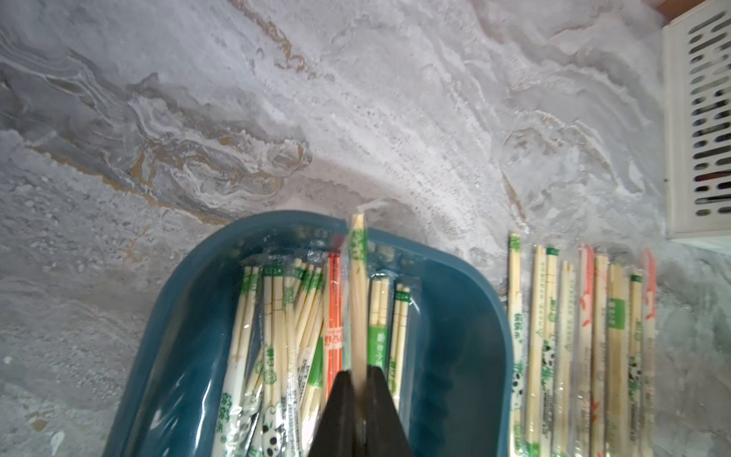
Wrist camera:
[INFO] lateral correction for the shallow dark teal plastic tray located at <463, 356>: right
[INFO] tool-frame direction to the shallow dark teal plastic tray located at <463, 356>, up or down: down
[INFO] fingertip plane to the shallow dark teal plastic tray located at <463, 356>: 0.05 meters
